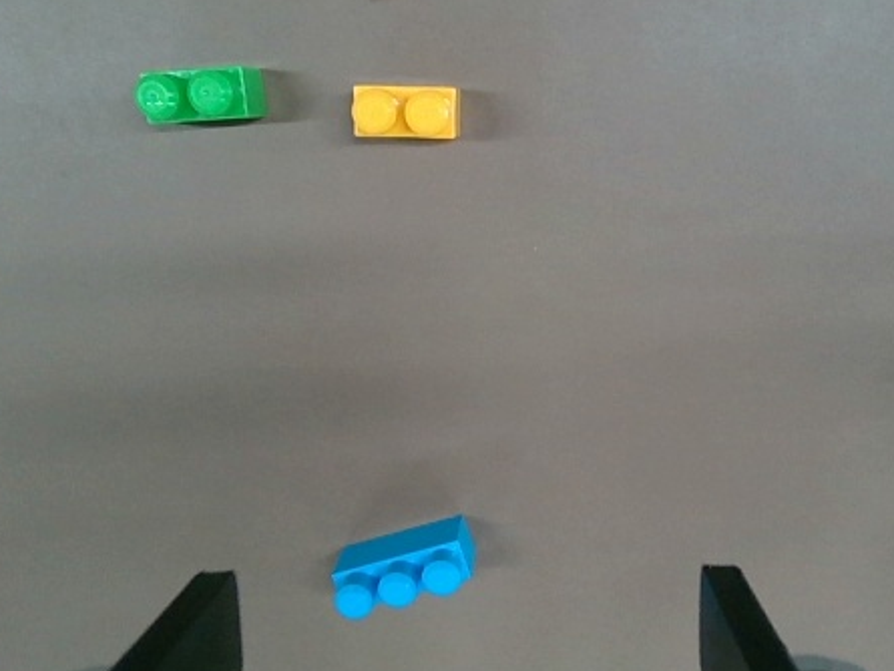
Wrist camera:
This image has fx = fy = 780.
<question>Which way, rightward or leftward in the camera's view, must the green two-stud brick at (199, 97) be slid to knock into the yellow block at (406, 111)?</question>
<answer>Rightward</answer>
<question>If a caption for this image read 'the green two-stud brick at (199, 97) is on the right, the yellow block at (406, 111) is on the left', would the caption contain an error?</question>
<answer>Yes</answer>
<question>With scissors working up from the picture's bottom, which of the blue brick at (400, 565) or the green two-stud brick at (199, 97) do they reach first?</question>
<answer>The blue brick</answer>
